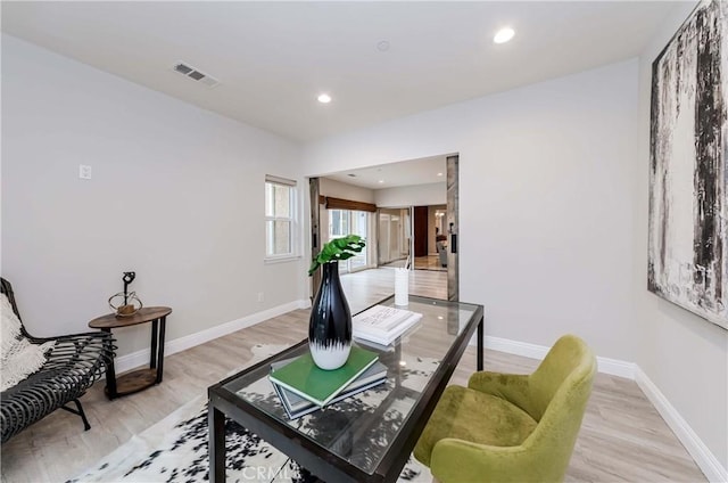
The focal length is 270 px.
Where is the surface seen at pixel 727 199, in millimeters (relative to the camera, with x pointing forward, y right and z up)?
(1176, 1569, 179)

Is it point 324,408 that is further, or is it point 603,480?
point 603,480

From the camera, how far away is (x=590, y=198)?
235cm

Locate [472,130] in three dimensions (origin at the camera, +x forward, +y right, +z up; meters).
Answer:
(2.85, 1.14, 1.16)

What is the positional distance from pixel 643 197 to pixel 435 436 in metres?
2.38

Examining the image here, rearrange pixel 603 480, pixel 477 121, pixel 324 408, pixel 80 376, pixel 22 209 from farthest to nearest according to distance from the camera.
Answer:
pixel 477 121 → pixel 22 209 → pixel 80 376 → pixel 603 480 → pixel 324 408

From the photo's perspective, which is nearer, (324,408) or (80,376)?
(324,408)

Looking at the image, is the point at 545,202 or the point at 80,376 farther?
the point at 545,202

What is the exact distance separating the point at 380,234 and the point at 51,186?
7.44m

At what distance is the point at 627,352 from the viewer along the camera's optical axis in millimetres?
2258

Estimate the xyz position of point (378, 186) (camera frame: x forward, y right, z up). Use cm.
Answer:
(779, 41, 158)

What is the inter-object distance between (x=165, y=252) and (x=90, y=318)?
76cm

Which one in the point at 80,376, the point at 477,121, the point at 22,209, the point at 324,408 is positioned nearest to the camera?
the point at 324,408

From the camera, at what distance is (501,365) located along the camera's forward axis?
249 centimetres

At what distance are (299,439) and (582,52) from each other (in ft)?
10.0

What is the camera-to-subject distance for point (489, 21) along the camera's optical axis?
1.77 m

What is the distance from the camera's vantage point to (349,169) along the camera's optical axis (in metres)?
3.78

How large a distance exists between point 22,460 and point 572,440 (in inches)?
103

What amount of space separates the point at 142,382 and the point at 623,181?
13.8 ft

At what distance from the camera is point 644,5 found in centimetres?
167

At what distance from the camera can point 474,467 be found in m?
0.78

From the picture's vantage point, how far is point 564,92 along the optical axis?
96.0 inches

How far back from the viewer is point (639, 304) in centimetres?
212
